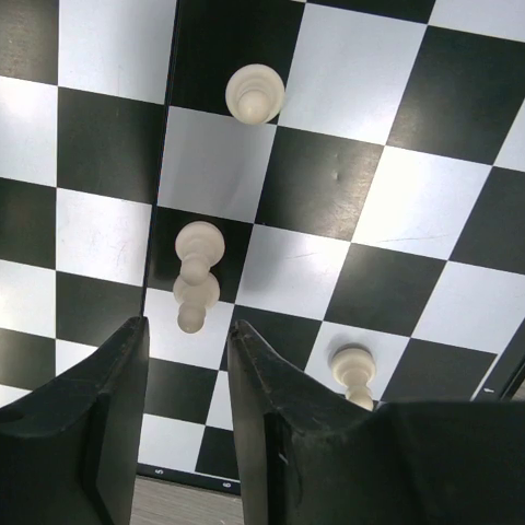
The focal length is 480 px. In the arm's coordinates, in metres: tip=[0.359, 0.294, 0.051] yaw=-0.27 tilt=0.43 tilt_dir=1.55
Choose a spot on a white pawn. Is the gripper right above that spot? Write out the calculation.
White pawn: pixel (196, 273)
Going straight down, the gripper lands at: (184, 325)
Gap right in the picture ~ 0.002 m
Gap up in the picture ~ 0.014 m
Picture right, in the arm's axes = (cos(yaw), sin(yaw)) = (cos(-0.27), sin(-0.27)) = (0.964, -0.267)
Picture up, in the arm's axes = (-sin(yaw), cos(yaw)) = (0.267, 0.964)
Move = gap right * picture right + gap up * picture up = 0.002 * (0.964, -0.267) + 0.014 * (0.267, 0.964) = (0.006, 0.013) m
Target = tip + move = (0.359, 0.294) + (0.006, 0.013) = (0.365, 0.307) m
Length of the move = sqrt(0.006**2 + 0.013**2) = 0.014 m
Lined up (within 0.02 m)? 0.014 < 0.02, so yes
